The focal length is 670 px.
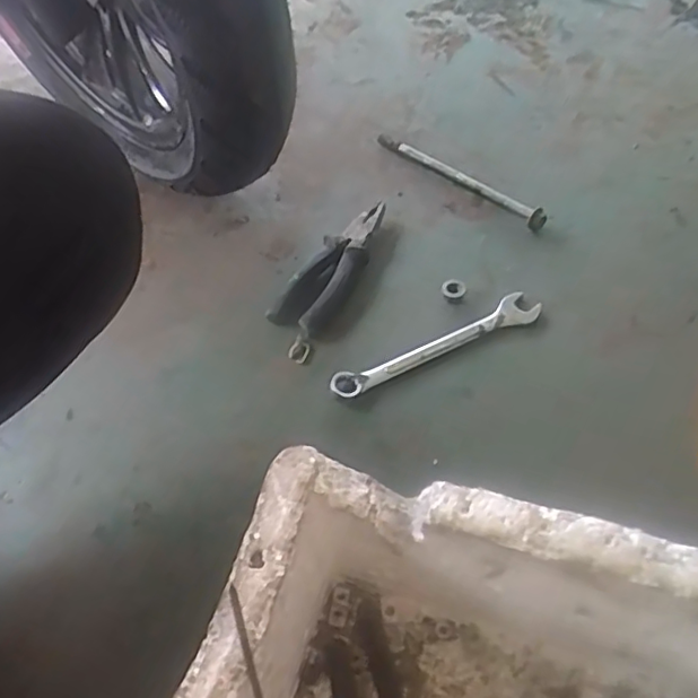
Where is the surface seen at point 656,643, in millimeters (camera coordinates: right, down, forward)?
(155, 148, 335)

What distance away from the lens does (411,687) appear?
1.276 feet

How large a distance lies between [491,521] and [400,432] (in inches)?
8.97

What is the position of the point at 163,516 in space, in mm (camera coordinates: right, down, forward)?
(-141, 127, 505)

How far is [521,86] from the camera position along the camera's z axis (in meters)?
0.797

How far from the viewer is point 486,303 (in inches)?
23.68

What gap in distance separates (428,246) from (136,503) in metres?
0.360

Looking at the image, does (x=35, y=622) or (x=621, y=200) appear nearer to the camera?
(x=35, y=622)

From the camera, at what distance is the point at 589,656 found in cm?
38.7

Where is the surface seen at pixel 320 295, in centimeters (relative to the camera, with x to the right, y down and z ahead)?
(-2.6, -4.9, 60.7)

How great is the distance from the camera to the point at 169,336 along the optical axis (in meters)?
0.623

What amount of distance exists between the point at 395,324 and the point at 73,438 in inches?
11.43

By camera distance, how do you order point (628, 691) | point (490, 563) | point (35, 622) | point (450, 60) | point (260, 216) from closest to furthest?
1. point (490, 563)
2. point (628, 691)
3. point (35, 622)
4. point (260, 216)
5. point (450, 60)

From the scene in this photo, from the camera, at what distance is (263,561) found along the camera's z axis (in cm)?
31.5

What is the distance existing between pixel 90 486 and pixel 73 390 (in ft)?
0.321

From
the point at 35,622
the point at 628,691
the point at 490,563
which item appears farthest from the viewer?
the point at 35,622

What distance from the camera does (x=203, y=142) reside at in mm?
542

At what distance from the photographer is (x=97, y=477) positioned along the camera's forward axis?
53.2 cm

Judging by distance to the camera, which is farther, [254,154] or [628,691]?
[254,154]

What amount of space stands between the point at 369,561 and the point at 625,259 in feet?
1.331

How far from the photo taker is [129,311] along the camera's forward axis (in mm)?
644

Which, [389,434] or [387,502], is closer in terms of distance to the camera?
[387,502]

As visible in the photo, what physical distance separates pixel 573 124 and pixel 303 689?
652 millimetres
